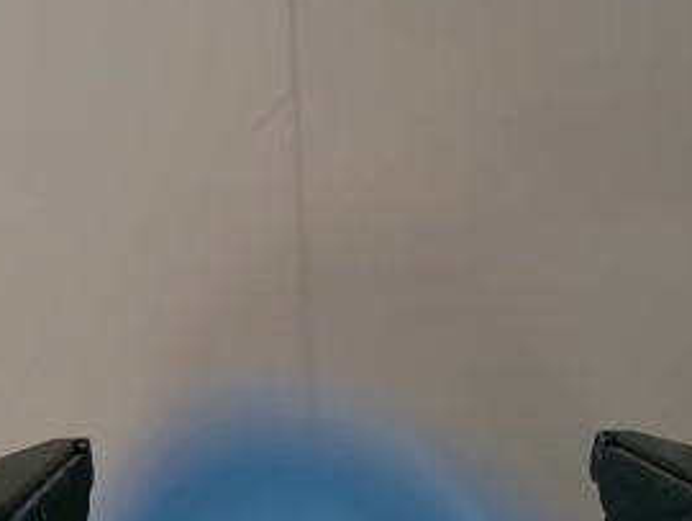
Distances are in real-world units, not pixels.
**Question:** Tell me the distance between point 367,121 and point 372,301.
**Answer:** 41 millimetres

**Question:** Estimate the true distance between point 424,237 and point 260,350.
**Answer:** 57 millimetres

**Question:** Which of point 206,173 and point 367,121 is the camera farther from?
**Answer:** Point 206,173

**Question:** Estimate the camera's range to point 260,350.
**Answer:** 254 millimetres

